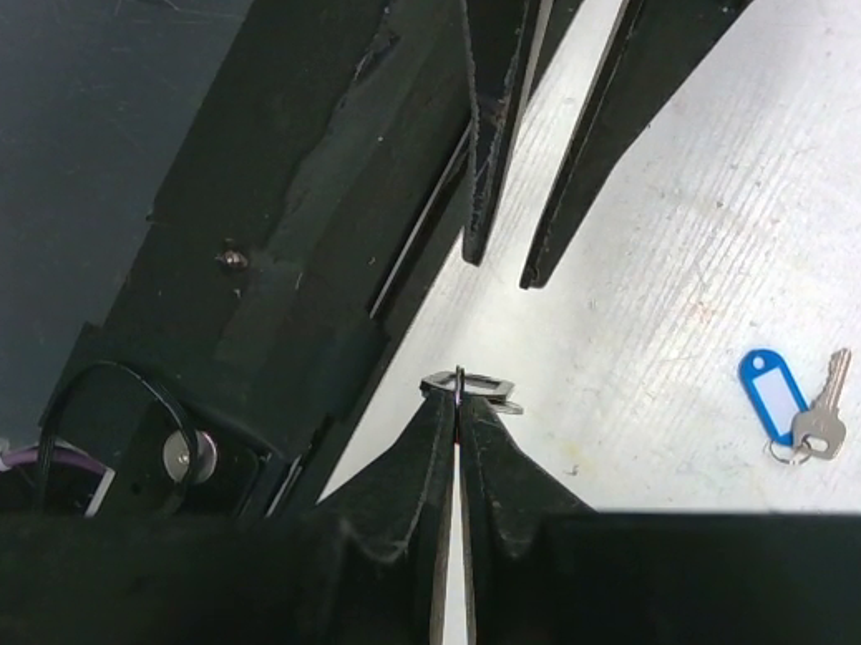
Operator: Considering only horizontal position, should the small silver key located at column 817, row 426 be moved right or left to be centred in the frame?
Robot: left
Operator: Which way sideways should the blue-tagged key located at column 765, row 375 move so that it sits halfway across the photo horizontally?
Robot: left
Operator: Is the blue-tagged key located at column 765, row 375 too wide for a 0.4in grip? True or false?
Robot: True
